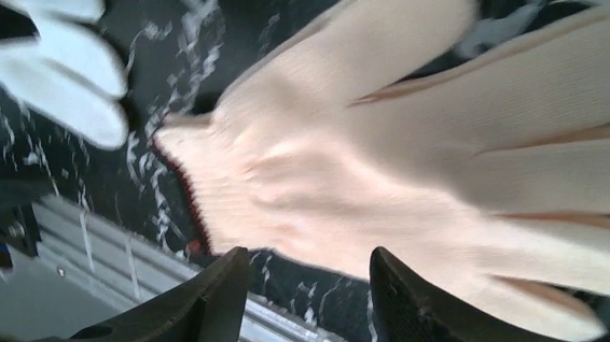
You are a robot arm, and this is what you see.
required lateral move for the glove seen at (486,169)	right
